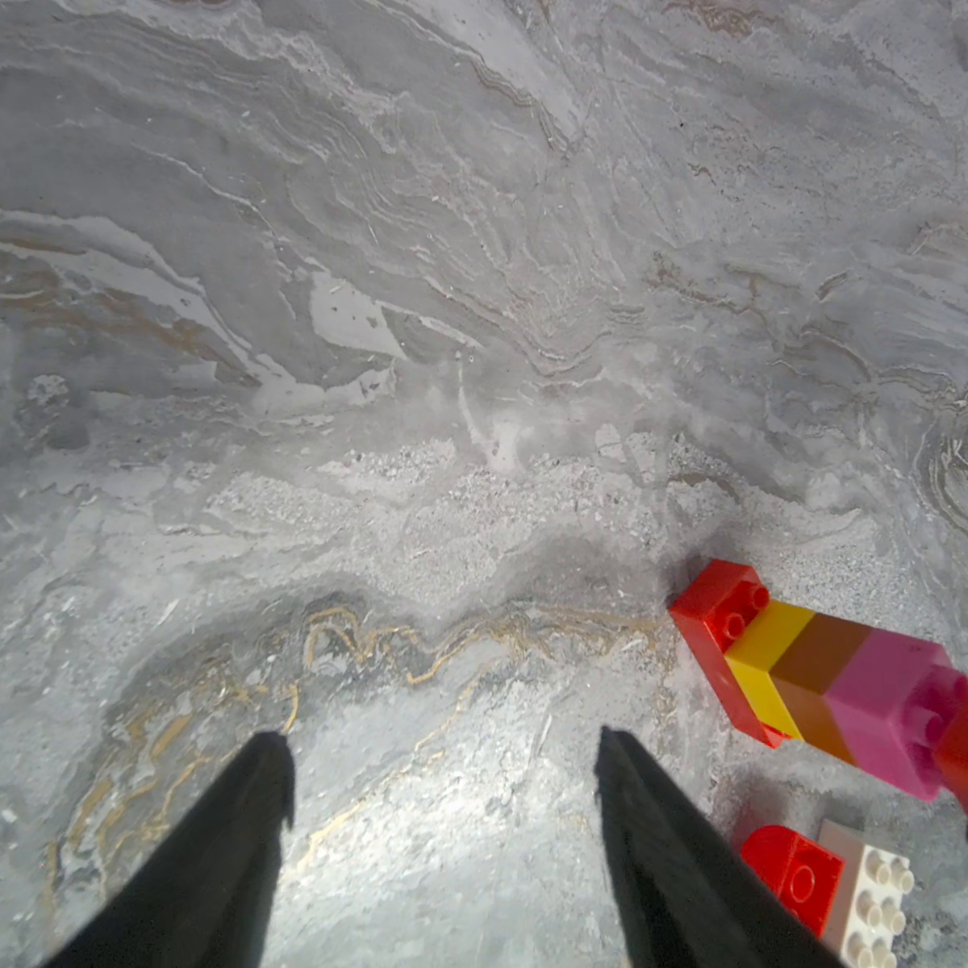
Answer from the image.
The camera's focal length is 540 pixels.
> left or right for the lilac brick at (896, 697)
Right.
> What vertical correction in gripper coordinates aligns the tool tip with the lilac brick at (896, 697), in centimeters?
Down 4.4 centimeters.
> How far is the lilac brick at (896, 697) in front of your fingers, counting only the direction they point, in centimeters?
5.1 centimeters.
